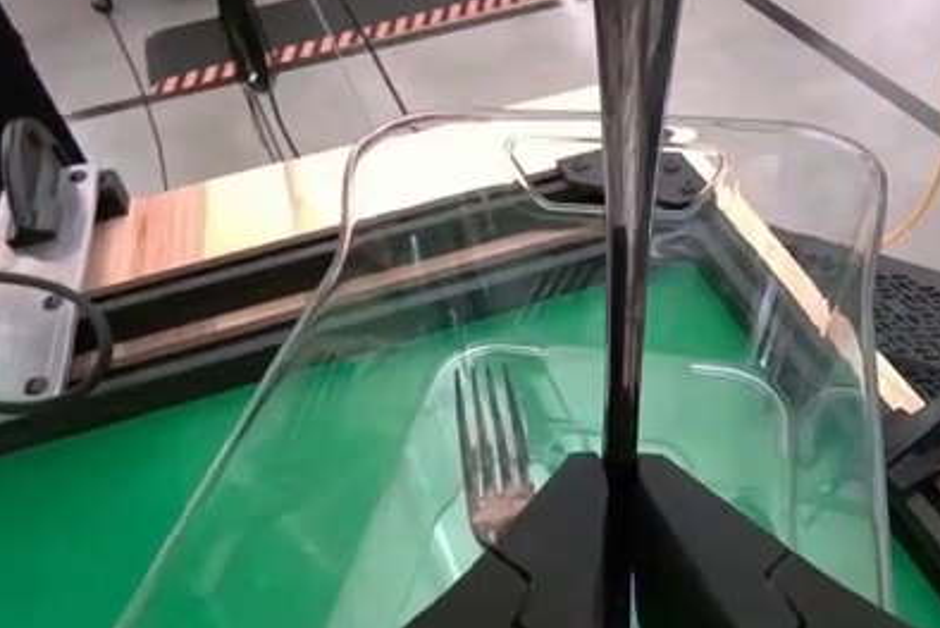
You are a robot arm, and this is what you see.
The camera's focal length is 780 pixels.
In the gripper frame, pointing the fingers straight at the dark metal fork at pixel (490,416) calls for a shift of 2.9 centimeters to the left and 8.3 centimeters down.
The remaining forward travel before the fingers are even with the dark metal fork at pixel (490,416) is 20.3 centimeters.
